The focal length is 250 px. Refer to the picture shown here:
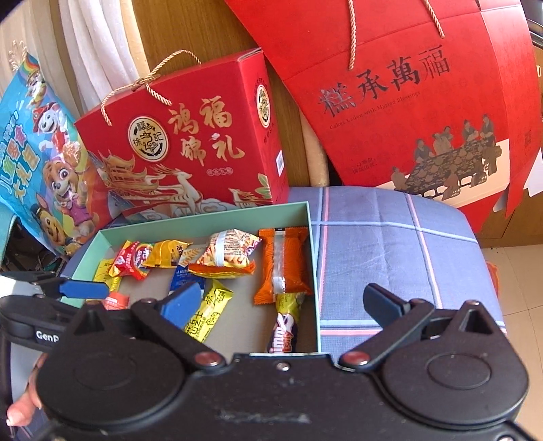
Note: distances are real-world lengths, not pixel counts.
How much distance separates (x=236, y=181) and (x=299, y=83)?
0.17m

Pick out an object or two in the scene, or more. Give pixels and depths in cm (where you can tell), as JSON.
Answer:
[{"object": "shallow green box", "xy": [210, 217], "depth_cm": 35.5}, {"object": "cartoon bag", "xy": [41, 163]}, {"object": "yellow cheese stick", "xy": [209, 312], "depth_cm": 27.0}]

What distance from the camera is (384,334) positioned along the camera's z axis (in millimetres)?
65

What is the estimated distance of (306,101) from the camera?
34.6 cm

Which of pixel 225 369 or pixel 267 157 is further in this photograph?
pixel 267 157

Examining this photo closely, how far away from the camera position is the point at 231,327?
27.4 centimetres

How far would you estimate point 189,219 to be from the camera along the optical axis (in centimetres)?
35.9

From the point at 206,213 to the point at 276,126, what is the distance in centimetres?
17.1

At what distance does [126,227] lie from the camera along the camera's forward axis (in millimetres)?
374

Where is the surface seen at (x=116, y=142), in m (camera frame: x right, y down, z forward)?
(-0.255, -0.127, 0.315)

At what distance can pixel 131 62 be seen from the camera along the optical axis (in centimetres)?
32.0

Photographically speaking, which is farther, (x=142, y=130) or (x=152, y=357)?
(x=142, y=130)

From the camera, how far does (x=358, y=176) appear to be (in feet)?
1.41

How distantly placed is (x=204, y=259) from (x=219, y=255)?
0.02 metres

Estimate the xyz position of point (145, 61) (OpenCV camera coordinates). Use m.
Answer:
(-0.245, -0.293, 0.337)

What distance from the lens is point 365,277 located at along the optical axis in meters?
0.30

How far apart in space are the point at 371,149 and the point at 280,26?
0.24 metres

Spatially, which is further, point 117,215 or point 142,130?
point 117,215
